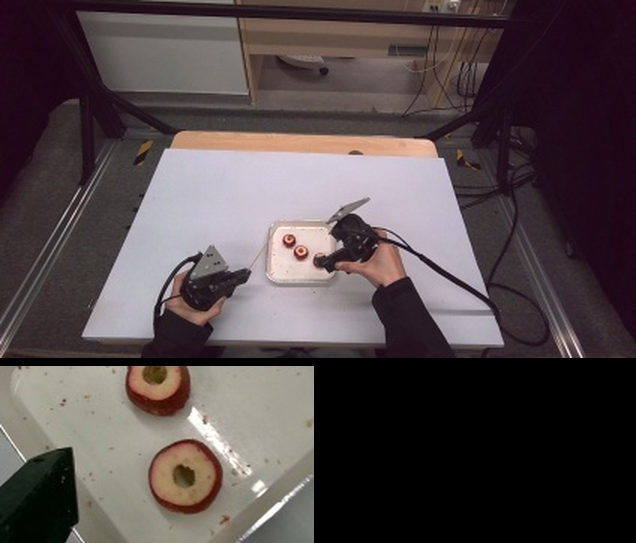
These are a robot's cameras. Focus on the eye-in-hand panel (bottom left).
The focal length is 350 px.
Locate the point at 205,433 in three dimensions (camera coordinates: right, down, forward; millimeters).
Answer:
(23, -10, 164)

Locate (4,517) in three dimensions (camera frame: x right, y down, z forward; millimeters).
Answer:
(-27, 11, 66)

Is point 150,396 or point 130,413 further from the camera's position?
point 130,413

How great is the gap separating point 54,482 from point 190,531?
0.085 meters

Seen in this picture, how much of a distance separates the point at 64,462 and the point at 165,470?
0.194 ft

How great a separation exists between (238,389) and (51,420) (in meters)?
0.093

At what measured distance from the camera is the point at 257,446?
15.9 centimetres

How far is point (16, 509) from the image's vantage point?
69 mm

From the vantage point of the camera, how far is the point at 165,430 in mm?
168

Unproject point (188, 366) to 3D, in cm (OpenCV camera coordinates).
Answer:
(1.5, -4.4, 17.3)

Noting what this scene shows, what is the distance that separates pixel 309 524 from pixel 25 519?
12.3 centimetres

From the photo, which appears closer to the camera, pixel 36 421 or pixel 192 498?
pixel 192 498

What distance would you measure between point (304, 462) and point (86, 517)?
0.325 ft

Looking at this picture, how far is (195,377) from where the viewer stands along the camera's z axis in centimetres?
17.1

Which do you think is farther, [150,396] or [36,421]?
[36,421]

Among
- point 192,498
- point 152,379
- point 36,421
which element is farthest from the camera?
point 36,421

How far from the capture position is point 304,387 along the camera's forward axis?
0.530 ft

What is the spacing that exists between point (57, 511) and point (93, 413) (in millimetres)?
95

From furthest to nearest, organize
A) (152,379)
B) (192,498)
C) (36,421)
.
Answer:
(36,421), (152,379), (192,498)

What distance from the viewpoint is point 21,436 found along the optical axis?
0.565 feet

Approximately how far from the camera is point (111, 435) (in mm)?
171

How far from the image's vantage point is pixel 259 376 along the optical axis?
0.166 meters

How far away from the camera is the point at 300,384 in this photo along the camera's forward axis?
0.162 metres
